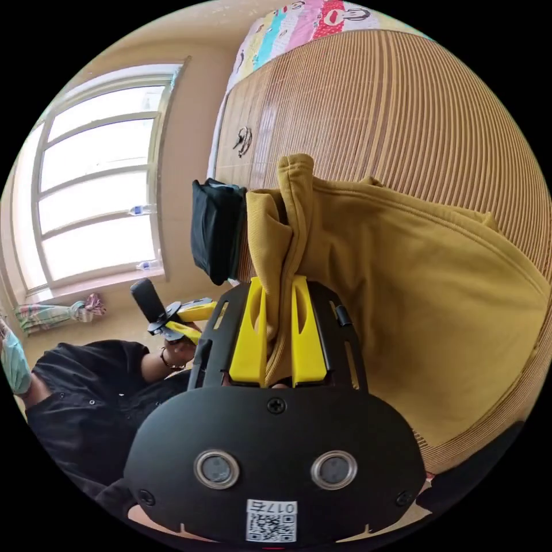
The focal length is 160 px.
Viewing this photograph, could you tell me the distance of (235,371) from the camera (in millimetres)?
61

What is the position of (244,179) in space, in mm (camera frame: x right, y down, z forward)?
(-92, -324, 444)

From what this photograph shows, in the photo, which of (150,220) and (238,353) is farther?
(150,220)

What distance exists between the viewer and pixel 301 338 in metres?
0.074

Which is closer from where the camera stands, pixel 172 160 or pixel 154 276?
pixel 172 160

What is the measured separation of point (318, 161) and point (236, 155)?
39.3 centimetres

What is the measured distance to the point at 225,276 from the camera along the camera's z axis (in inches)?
23.08

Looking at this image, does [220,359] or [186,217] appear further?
[186,217]

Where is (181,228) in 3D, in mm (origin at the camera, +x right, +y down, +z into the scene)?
(-750, -442, 1151)

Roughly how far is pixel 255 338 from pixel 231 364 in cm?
1.7

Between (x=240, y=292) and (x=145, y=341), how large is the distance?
1500 mm

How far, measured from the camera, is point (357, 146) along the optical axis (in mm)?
169

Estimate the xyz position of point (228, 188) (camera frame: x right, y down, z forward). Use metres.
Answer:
(-0.140, -0.289, 0.438)

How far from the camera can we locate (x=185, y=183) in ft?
3.181

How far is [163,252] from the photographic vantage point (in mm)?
1186

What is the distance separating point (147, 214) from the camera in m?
0.986

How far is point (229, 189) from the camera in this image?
0.438 metres

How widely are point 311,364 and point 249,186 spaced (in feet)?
1.619

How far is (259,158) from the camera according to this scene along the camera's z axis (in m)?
0.364

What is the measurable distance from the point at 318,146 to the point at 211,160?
0.681 metres

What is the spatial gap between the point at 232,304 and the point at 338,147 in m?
0.281

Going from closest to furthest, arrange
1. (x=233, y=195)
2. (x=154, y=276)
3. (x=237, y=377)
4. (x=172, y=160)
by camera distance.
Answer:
(x=237, y=377)
(x=233, y=195)
(x=172, y=160)
(x=154, y=276)

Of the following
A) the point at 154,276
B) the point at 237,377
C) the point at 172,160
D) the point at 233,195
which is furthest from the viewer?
the point at 154,276
